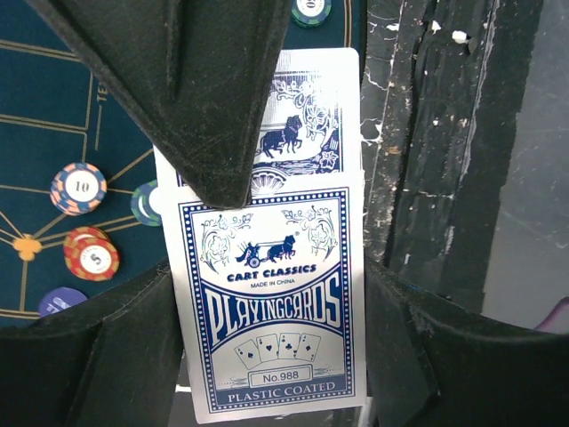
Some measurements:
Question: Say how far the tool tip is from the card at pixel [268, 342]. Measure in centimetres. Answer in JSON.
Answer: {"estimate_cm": 3.5}

